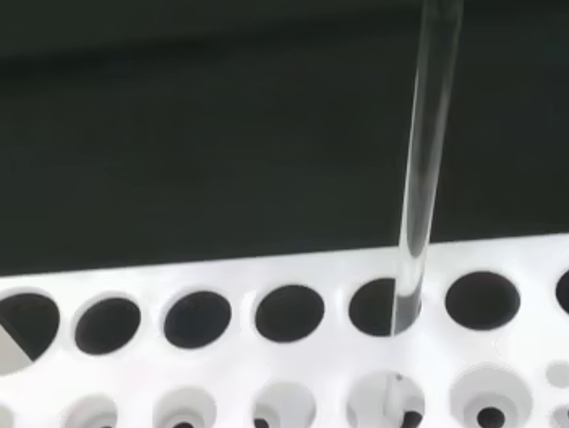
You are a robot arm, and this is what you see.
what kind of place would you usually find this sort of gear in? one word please lab
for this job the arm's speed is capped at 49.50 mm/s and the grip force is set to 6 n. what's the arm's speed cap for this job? the arm's speed is capped at 49.50 mm/s.
Relative to the camera, is the point at (166,326) farther off than the point at (25,269)? Write 1 for yes and 0 for no. 0
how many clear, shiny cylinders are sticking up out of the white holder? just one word one
From this vantage point, how far off is the point at (111,344)? roughly 31 cm
Which is more close to camera, the point at (226,151) or the white test tube rack at (326,419)? the white test tube rack at (326,419)
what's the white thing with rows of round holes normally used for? holding test tubes
How far back from the lens is the point at (185,281)? roughly 31 cm
